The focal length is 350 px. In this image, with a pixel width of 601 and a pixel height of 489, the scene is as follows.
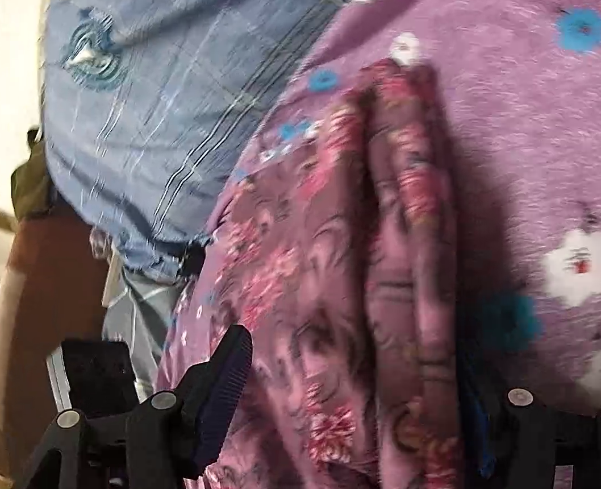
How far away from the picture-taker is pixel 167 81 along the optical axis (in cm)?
34.5

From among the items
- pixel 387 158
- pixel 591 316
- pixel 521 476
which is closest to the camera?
pixel 521 476

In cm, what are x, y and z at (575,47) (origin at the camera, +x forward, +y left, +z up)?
(8.1, -9.7, 7.2)

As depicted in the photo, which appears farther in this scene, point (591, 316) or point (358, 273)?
point (358, 273)

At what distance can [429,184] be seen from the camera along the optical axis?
0.359ft

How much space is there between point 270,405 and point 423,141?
12.0 cm

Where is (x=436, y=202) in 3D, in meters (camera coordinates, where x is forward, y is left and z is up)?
(0.106, -0.044, 0.014)

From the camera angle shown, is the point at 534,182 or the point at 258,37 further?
the point at 258,37

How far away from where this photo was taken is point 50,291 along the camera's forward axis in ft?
2.450

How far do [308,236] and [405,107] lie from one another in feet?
0.220

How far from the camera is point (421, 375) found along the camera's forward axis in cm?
8.5

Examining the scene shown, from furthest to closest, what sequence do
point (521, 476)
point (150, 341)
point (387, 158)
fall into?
1. point (150, 341)
2. point (387, 158)
3. point (521, 476)

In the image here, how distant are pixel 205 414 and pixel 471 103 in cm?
14.7

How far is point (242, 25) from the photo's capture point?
0.262 metres

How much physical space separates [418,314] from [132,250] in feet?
2.362

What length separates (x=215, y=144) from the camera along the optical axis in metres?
0.389

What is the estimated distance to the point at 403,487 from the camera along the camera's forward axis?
2.85 inches

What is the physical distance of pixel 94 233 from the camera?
829 mm

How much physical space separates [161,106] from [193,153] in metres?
0.074

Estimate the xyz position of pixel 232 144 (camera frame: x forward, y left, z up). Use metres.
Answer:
(0.381, 0.079, 0.113)

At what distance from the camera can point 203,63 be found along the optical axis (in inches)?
12.21

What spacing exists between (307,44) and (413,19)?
12.1cm

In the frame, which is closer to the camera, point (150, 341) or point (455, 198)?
point (455, 198)
